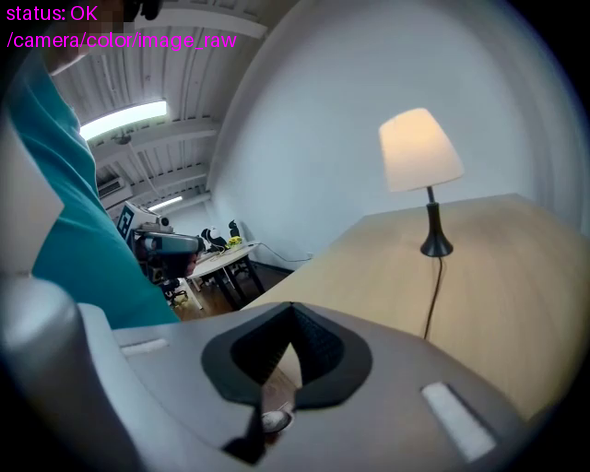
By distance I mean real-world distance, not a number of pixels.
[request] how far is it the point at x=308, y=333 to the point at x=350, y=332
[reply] About 2.9 cm.
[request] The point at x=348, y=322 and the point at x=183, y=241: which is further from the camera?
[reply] The point at x=183, y=241.
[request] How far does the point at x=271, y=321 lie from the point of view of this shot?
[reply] About 8.1 cm.
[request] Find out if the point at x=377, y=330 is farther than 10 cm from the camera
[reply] No.
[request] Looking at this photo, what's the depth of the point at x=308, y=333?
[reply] About 8.0 cm.
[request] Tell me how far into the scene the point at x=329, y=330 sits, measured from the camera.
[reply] About 6.6 cm.
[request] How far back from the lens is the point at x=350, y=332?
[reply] About 6.4 cm.
